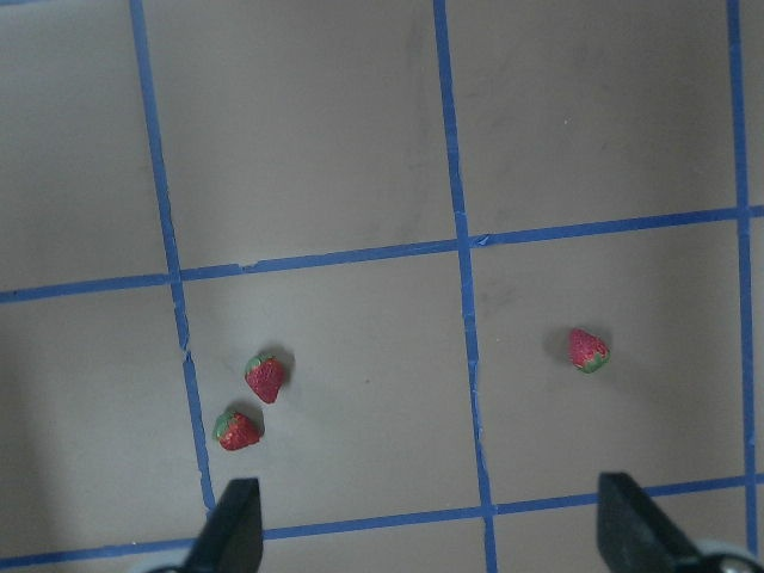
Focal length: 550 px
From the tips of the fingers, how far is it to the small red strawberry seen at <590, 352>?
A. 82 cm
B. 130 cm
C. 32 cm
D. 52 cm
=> C. 32 cm
